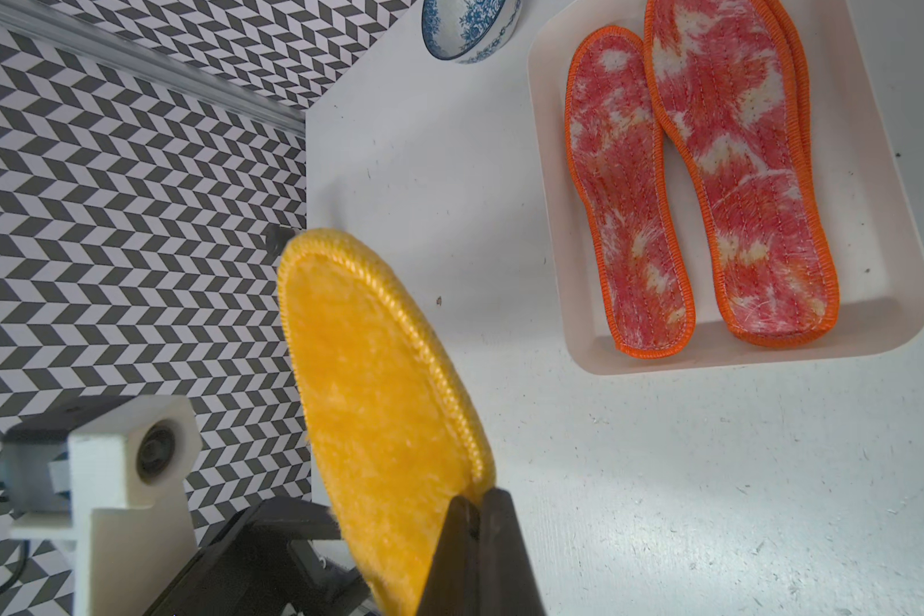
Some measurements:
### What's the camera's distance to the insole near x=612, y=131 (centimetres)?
Looks like 30cm.

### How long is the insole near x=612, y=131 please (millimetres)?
Probably 244mm.

